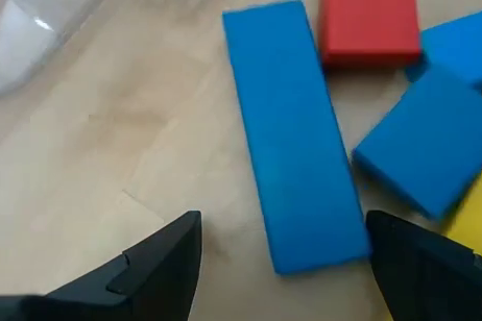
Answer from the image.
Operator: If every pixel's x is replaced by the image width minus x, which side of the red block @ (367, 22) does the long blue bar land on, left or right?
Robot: Right
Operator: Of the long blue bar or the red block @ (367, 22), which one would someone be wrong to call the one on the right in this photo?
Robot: The long blue bar
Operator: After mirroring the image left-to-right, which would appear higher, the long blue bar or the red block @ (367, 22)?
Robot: The red block
